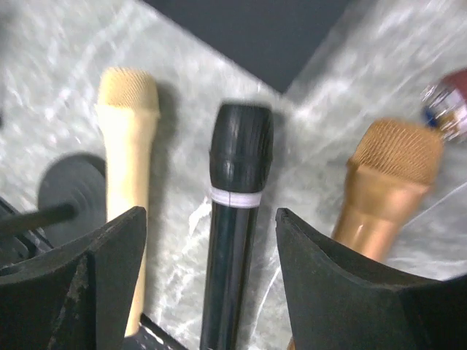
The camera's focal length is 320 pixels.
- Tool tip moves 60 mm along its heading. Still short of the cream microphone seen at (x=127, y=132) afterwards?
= Yes.
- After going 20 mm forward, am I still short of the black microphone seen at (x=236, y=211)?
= Yes.
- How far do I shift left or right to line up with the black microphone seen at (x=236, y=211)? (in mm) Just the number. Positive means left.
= -15
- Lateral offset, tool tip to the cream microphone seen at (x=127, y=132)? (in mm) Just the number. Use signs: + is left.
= 67
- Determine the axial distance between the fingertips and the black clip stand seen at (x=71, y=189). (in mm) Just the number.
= 102
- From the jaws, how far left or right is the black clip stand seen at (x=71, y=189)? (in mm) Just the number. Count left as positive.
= 139
